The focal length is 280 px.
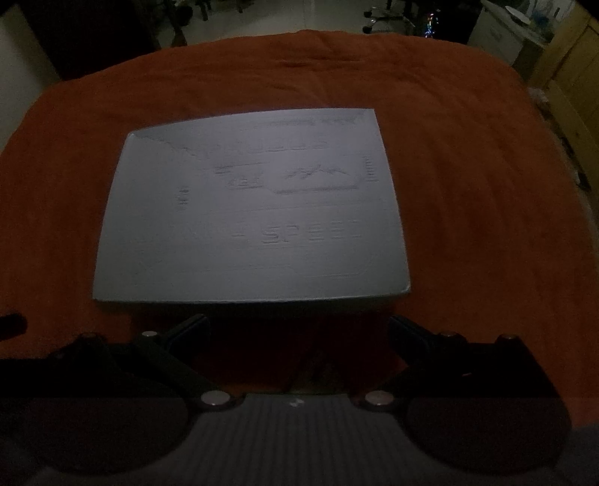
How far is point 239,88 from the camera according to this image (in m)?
0.48

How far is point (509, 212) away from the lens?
36.3 cm

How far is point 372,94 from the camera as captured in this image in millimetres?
459

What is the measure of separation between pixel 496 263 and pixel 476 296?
0.217ft

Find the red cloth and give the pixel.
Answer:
[468,168]

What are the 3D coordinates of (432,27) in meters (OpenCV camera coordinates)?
(0.621, -1.022, 0.868)

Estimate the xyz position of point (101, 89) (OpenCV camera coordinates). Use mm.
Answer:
(-538, -440, 535)

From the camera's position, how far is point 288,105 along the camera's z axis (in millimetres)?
452

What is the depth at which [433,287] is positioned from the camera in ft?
1.07

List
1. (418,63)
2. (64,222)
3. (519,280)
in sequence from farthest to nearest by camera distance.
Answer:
(418,63), (64,222), (519,280)

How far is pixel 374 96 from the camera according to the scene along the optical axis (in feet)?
1.50

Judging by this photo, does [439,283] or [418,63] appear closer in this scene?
[439,283]

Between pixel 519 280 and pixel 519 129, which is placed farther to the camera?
pixel 519 129

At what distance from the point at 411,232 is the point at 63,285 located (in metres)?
0.55

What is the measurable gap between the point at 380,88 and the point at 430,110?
10.6 cm

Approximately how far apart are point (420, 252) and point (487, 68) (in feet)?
2.05

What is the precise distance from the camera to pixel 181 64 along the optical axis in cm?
53.4

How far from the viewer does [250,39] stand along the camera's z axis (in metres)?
0.55

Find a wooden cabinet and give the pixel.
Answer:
(569,63)
